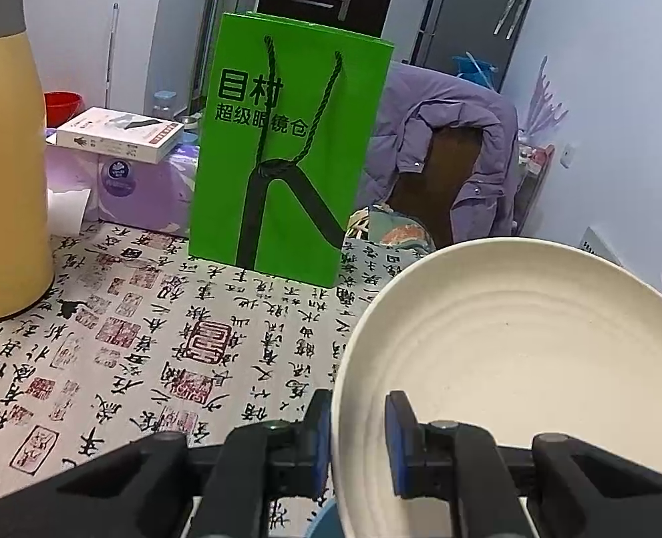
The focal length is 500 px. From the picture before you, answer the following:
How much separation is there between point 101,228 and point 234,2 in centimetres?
390.6

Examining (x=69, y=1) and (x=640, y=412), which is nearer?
(x=640, y=412)

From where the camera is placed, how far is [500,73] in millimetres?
2795

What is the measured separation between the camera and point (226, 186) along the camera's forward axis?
52.3 cm

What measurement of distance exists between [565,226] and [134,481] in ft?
6.210

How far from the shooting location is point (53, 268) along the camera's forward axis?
466 millimetres

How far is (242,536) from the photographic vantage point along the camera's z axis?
0.062m

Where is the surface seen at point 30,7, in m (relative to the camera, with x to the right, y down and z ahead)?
(-1.795, -1.540, 2.252)

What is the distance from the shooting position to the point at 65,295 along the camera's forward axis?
451 mm

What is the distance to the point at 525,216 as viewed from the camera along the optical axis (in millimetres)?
2093

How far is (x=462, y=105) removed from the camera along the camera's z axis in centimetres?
112.9

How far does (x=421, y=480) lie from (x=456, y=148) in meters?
1.150

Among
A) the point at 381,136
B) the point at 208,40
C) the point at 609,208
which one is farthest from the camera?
the point at 208,40

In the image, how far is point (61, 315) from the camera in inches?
16.88

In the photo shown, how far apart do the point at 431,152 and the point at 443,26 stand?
6.519 feet

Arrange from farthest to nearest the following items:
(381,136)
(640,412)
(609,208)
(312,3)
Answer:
(312,3), (609,208), (381,136), (640,412)

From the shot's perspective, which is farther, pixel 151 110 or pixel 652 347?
pixel 151 110

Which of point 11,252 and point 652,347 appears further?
point 11,252

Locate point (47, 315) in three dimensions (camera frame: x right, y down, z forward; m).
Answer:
(-0.274, 0.043, 0.425)

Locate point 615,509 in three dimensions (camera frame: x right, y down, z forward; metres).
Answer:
(0.043, 0.037, 0.060)

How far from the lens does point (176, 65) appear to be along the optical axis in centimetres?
293.9

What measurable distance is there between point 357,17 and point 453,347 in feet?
15.720

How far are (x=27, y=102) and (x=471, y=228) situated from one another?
3.407 feet
